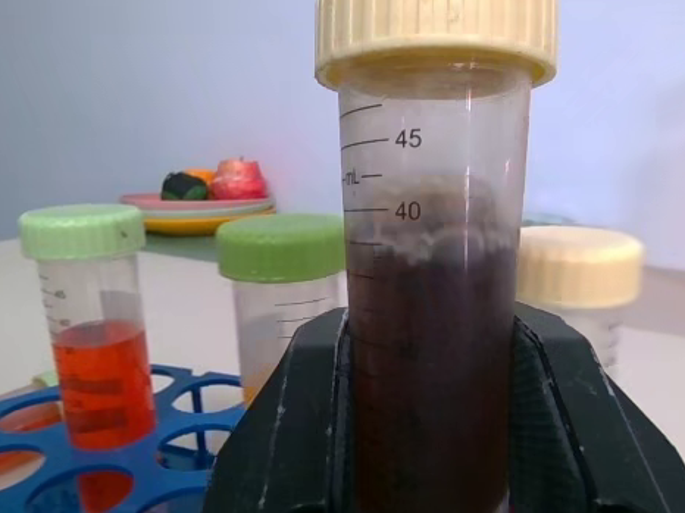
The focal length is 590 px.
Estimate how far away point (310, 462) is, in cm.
6.1
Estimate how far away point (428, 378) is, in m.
0.078
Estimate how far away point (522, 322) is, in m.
0.086
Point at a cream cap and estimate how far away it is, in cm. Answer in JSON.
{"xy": [404, 2], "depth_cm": 6.8}
